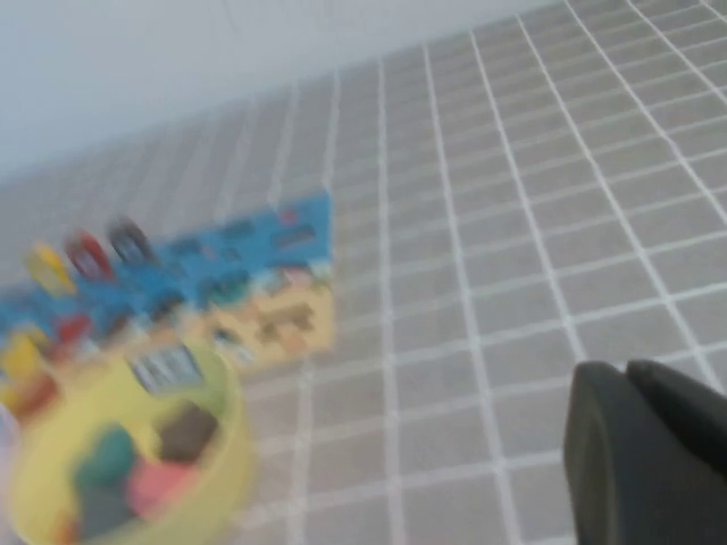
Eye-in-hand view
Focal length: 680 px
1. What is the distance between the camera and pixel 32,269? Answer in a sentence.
Pixel 32,269 sits about 55.7 centimeters away.
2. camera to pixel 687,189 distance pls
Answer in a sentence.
The depth is 41.5 centimeters.
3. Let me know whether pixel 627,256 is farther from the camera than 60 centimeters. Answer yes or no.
no
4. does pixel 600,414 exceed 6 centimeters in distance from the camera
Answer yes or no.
yes
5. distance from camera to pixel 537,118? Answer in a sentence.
That's 54.1 centimeters.
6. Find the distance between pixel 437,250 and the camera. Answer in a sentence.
The depth is 44.7 centimeters.
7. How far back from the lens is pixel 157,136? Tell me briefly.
Maybe 79.7 centimeters.
